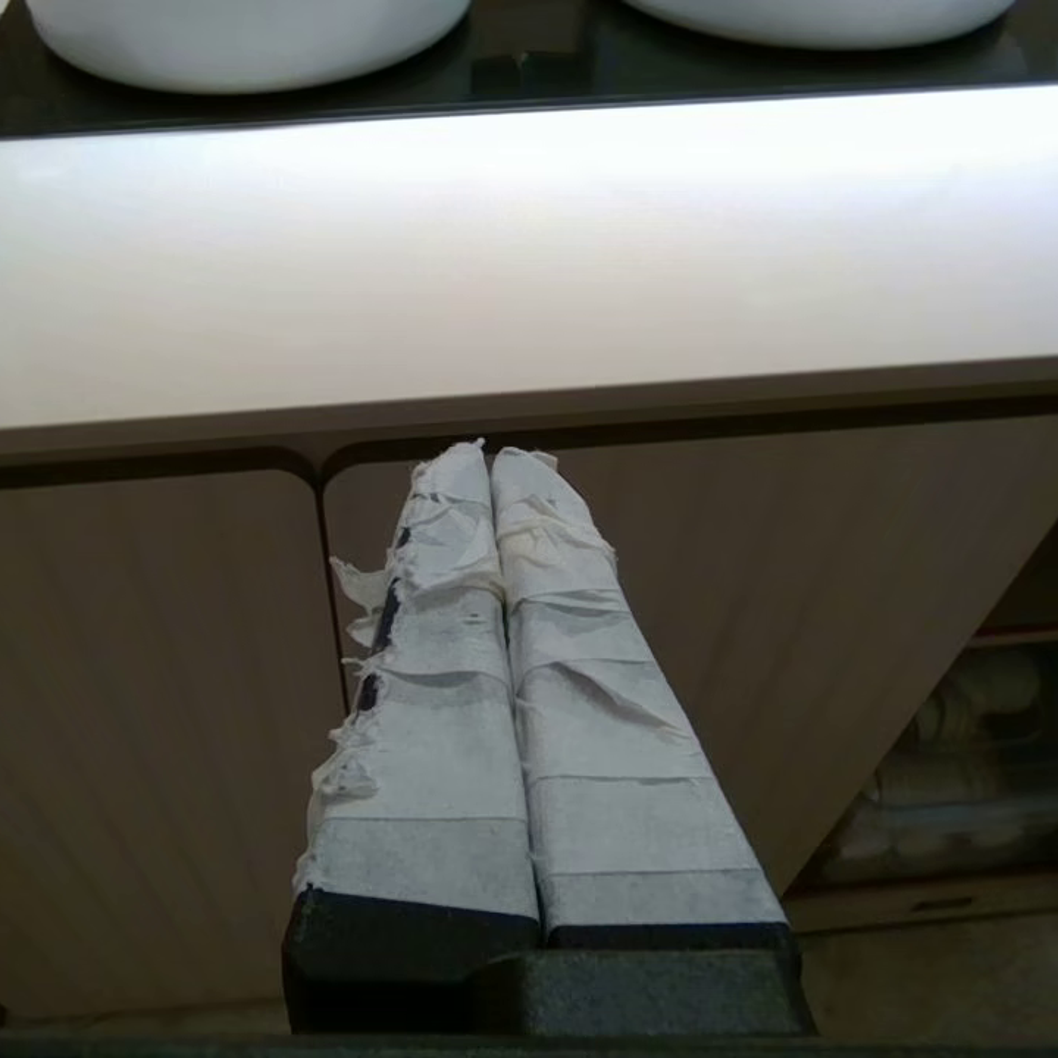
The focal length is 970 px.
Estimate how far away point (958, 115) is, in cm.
61.7
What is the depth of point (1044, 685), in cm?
112.1
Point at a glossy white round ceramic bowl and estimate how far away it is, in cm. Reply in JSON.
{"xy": [175, 46], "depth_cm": 61.5}
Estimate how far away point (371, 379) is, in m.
0.453
